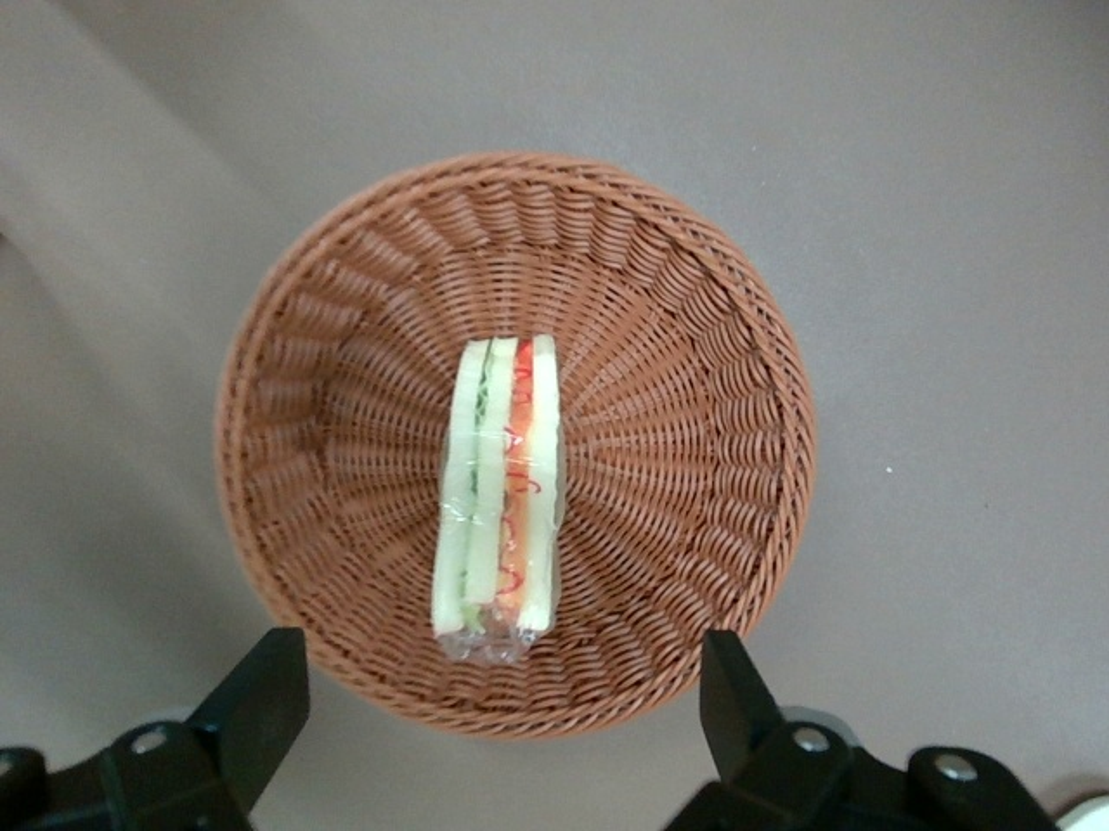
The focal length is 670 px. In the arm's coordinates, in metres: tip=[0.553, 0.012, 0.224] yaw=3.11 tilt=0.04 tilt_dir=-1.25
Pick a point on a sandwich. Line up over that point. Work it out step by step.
Sandwich: pixel (499, 520)
Where the gripper would land: (533, 511)
Error right in the picture ~ -0.014 m
Error up in the picture ~ -0.002 m
Picture right, in the arm's axes = (cos(yaw), sin(yaw)) = (cos(3.11), sin(3.11)) = (-1.000, 0.032)
Picture up, in the arm's axes = (-sin(yaw), cos(yaw)) = (-0.032, -1.000)
Move = error right * picture right + error up * picture up = -0.014 * (-1.000, 0.032) + (-0.002) * (-0.032, -1.000) = (0.014, 0.002) m
Goal = tip + move = (0.553, 0.012) + (0.014, 0.002) = (0.567, 0.014) m
Distance to move = sqrt(0.014**2 + 0.002**2) = 0.014 m
Lined up already (within 0.02 m)? 0.014 < 0.02, so yes
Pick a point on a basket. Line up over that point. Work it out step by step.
Basket: pixel (693, 348)
Where the gripper would land: (533, 511)
Error right in the picture ~ 0.084 m
Error up in the picture ~ 0.067 m
Picture right, in the arm's axes = (cos(yaw), sin(yaw)) = (cos(3.11), sin(3.11)) = (-1.000, 0.032)
Picture up, in the arm's axes = (-sin(yaw), cos(yaw)) = (-0.032, -1.000)
Move = error right * picture right + error up * picture up = 0.084 * (-1.000, 0.032) + 0.067 * (-0.032, -1.000) = (-0.086, -0.064) m
Goal = tip + move = (0.553, 0.012) + (-0.086, -0.064) = (0.467, -0.052) m
Distance to move = sqrt((-0.086)**2 + (-0.064)**2) = 0.107 m
Lined up already (within 0.02 m)? 0.107 >= 0.02, so no
